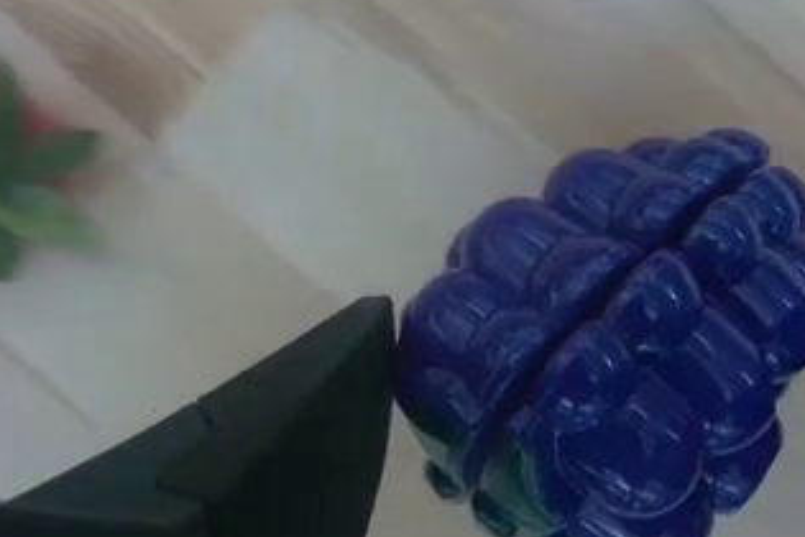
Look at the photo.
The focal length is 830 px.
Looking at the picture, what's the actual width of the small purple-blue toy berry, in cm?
4.6
